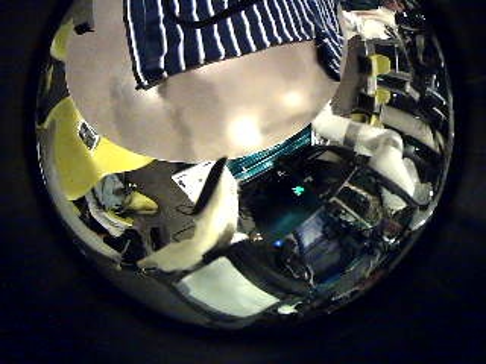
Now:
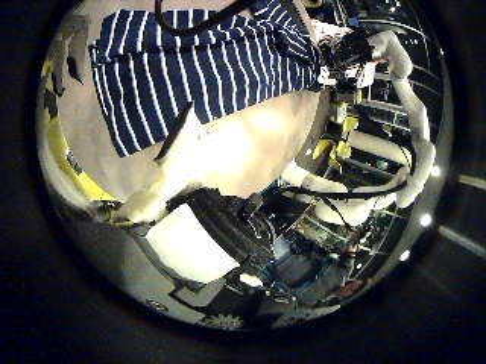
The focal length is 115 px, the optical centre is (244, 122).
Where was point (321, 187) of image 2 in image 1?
[371, 135]
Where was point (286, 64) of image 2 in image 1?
out of view
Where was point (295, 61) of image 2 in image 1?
out of view
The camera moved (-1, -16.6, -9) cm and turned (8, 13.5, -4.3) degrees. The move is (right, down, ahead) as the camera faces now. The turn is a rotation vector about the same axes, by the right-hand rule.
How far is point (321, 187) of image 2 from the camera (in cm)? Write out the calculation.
Same point in image 1: (371, 135)
Lens distortion: too large to triangulate
Depth by eye ≈ 36.9 cm
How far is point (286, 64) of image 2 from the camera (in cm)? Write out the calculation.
Same point in image 1: out of view, so can't triangulate
Depth by eye ≈ 27.0 cm
